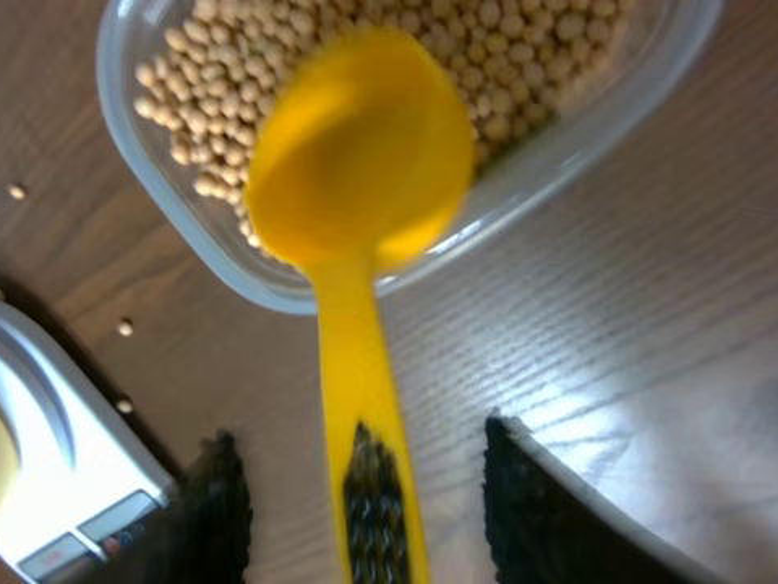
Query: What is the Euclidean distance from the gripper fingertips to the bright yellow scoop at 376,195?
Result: 57 millimetres
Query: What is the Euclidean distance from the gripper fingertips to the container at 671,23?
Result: 124 millimetres
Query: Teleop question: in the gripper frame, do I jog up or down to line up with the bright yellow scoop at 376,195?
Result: up
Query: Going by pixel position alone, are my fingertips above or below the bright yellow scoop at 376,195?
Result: below
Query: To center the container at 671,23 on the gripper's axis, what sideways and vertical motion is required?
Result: right 74 millimetres, up 77 millimetres
